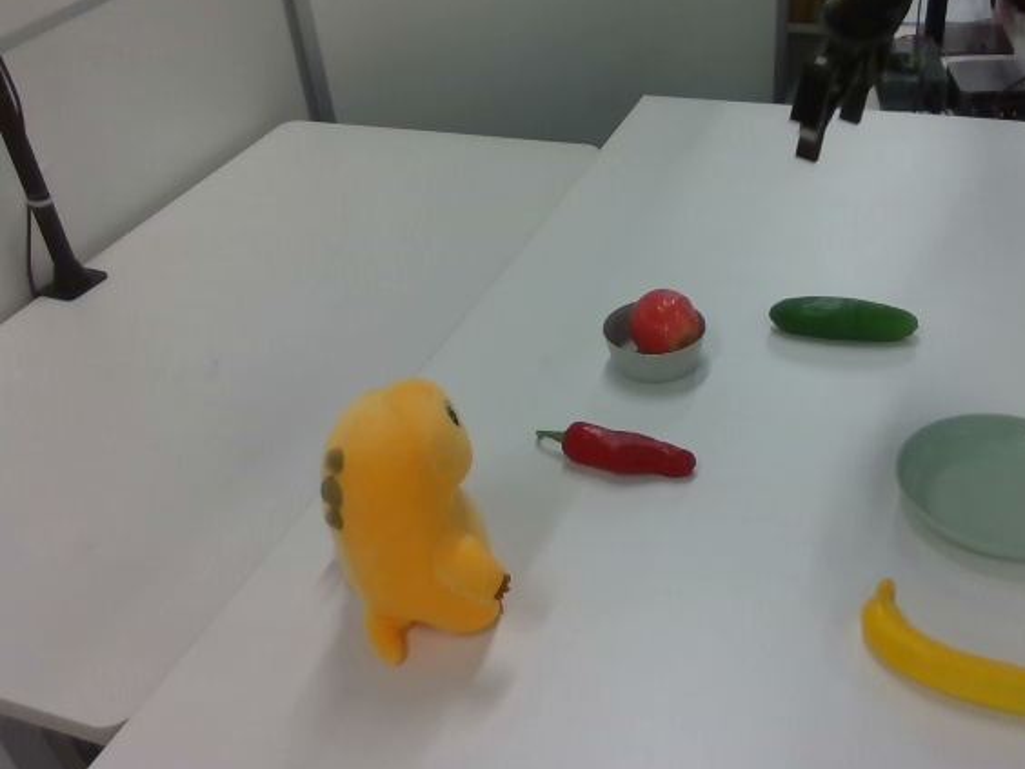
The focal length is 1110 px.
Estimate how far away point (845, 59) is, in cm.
96.6
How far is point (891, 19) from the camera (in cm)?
94.4
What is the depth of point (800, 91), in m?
0.969
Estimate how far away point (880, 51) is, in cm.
104.5
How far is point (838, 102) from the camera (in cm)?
98.6
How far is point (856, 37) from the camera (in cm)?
95.1
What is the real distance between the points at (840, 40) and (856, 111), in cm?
13.0
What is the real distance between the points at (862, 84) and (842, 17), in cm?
12.5
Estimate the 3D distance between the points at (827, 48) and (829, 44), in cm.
0.4
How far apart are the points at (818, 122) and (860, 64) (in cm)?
6.4
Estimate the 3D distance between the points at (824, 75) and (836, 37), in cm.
3.8
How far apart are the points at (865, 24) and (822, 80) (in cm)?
5.8
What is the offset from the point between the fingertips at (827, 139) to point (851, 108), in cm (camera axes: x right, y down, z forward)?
2.7, -3.4, 1.6
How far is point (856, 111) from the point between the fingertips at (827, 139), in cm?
4.6
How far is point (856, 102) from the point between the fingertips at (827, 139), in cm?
4.9
